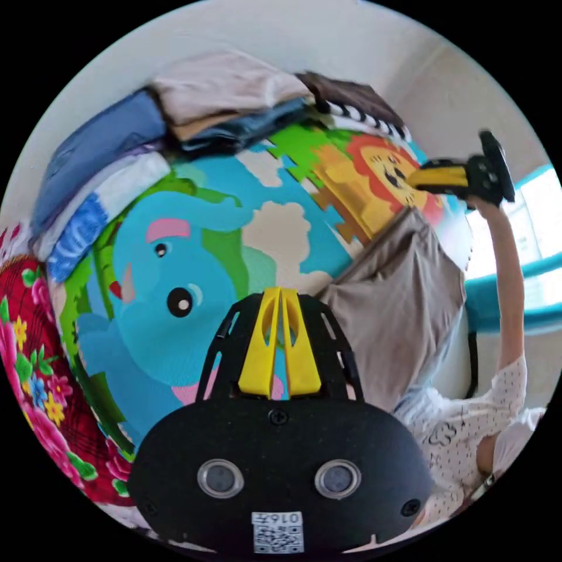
Looking through the camera, pixel <291, 230> is about 29.4 centimetres away.
From the viewpoint of this photo, pixel <370, 263> is 29.7 centimetres away.
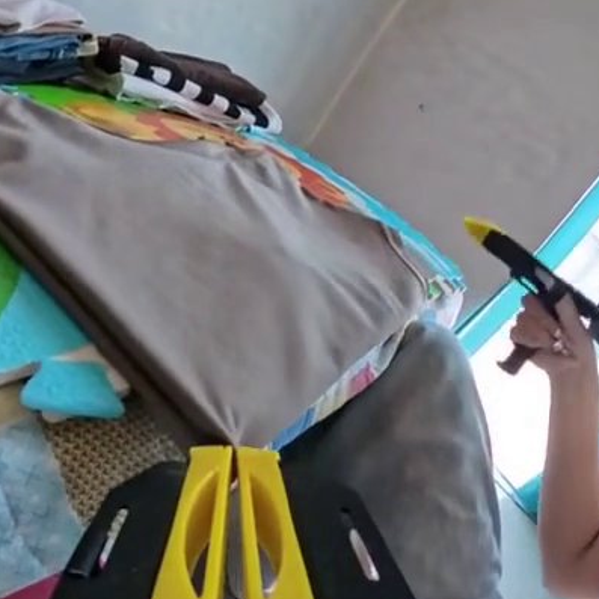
Looking through the camera, pixel <91, 190> is about 29.8 centimetres away.
From the viewpoint of this photo, pixel <166, 482> is 9.2 centimetres away.
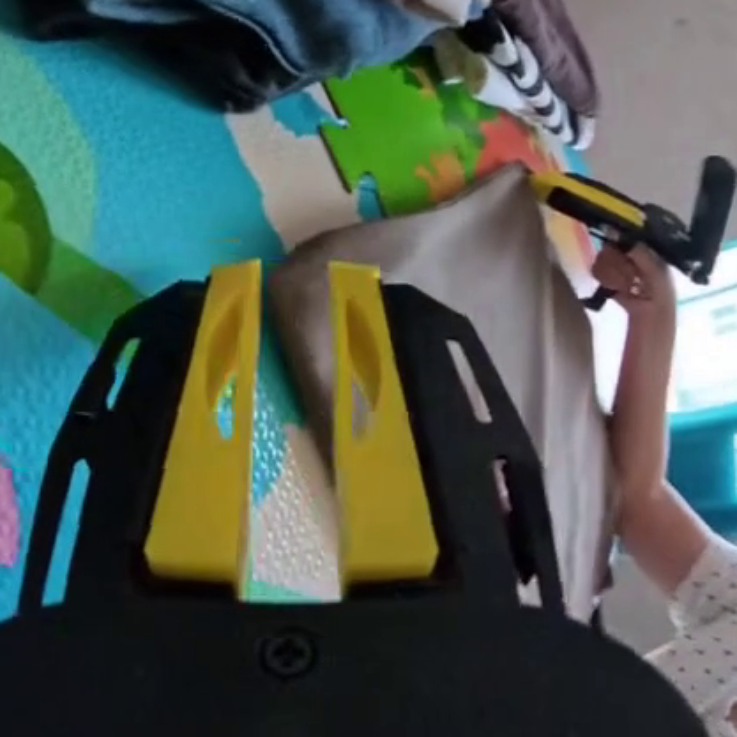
Looking through the camera, pixel <89, 591> is about 5.8 centimetres away.
From the viewpoint of this photo, pixel <467, 518> is 7.4 centimetres away.
